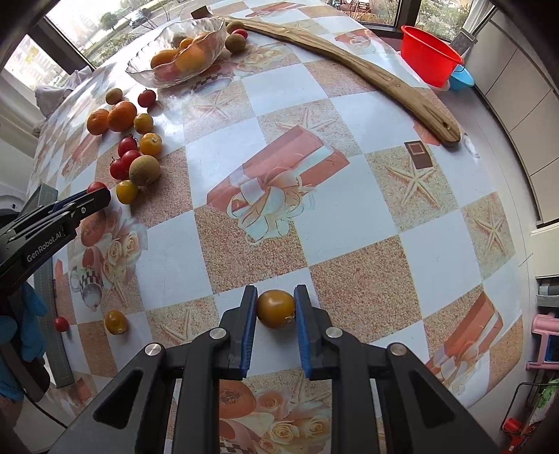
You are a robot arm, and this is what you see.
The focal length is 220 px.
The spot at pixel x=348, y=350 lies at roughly 2.6 inches from the camera.
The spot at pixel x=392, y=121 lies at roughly 5.6 inches from the camera.
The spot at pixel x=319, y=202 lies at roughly 5.5 inches from the camera.
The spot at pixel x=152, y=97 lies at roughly 6.8 inches from the camera.
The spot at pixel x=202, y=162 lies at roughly 6.2 inches from the camera.
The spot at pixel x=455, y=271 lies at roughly 4.5 inches from the camera.
